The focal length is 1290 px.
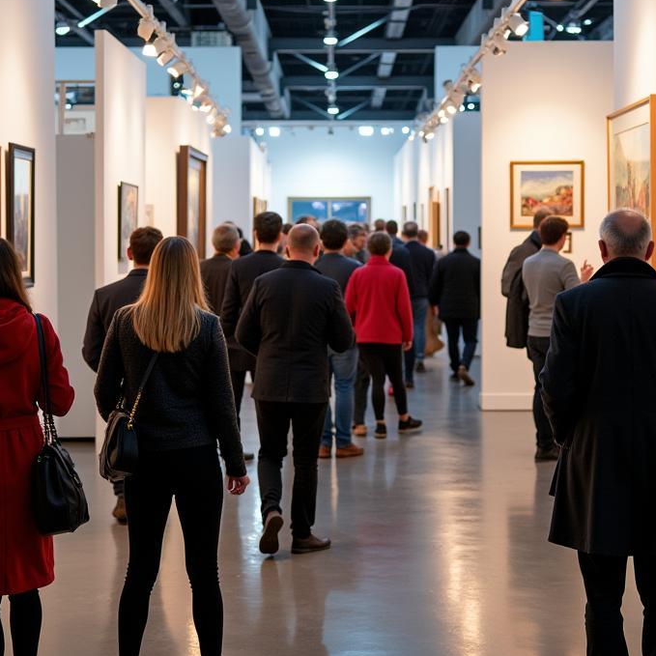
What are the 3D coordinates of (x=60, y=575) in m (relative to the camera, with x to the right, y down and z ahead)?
(-1.28, 1.18, 6.19)

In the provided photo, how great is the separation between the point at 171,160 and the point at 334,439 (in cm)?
464

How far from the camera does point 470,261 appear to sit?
13.3 metres

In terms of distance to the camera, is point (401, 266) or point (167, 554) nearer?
point (167, 554)

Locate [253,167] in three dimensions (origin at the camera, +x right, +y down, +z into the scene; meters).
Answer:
(-1.24, -2.67, 21.34)

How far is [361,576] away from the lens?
20.2ft

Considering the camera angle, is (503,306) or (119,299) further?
(503,306)

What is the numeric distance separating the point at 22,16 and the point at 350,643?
14.6 ft

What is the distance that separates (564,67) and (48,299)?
5707 millimetres

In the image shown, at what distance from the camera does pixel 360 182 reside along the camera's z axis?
33.3 metres

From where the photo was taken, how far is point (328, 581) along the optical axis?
19.9 feet

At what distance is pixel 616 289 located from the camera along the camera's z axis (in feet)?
13.4

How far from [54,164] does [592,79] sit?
5354 millimetres

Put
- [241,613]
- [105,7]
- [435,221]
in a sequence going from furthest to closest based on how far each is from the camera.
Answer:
1. [435,221]
2. [105,7]
3. [241,613]

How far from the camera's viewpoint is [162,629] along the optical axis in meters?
5.31

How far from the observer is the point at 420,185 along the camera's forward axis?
23.4 metres

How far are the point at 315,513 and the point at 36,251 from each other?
93.3 inches

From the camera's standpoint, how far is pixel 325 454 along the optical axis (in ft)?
30.9

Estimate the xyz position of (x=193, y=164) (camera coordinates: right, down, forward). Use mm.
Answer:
(-1464, -1780, 13986)

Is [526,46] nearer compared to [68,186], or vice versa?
[68,186]

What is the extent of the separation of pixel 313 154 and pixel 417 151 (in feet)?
30.3

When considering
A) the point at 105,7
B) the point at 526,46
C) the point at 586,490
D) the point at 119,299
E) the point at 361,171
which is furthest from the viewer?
the point at 361,171

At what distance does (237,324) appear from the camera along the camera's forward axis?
23.3ft
